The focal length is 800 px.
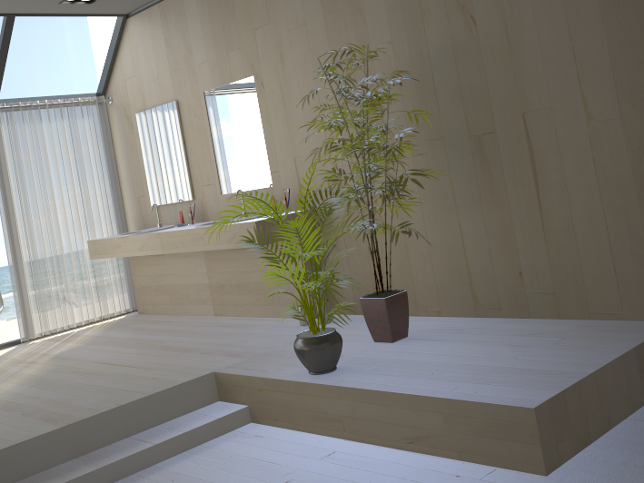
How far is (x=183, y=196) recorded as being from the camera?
273 inches

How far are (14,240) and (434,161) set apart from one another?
387 cm

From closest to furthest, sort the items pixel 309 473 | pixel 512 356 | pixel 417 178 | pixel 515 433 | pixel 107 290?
pixel 515 433, pixel 309 473, pixel 512 356, pixel 417 178, pixel 107 290

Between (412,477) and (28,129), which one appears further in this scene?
(28,129)

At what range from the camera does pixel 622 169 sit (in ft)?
13.8

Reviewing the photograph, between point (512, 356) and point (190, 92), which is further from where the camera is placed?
point (190, 92)

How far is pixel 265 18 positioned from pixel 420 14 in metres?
1.43

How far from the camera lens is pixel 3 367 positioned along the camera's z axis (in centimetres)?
600

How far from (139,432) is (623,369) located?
2.44 meters

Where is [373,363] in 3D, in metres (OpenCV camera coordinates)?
(0.27, 0.63, 4.33)

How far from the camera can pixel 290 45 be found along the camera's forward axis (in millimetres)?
5710

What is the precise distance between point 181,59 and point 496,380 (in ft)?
13.6

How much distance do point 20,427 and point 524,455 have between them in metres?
2.51

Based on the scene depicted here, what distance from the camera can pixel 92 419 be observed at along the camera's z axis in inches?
165

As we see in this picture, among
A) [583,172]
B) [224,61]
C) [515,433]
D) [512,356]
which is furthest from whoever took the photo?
[224,61]

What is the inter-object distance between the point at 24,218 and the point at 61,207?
14.0 inches

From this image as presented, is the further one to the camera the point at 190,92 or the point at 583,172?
the point at 190,92

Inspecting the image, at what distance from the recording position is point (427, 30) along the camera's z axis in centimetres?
486

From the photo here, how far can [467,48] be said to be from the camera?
4696 mm

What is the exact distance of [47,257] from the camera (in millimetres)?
7073

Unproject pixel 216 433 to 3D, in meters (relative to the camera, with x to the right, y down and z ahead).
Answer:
(-0.57, 1.02, 4.39)

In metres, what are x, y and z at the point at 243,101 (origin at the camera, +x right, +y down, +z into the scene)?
(-0.61, -1.09, 6.19)

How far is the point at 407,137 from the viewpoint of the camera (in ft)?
16.2
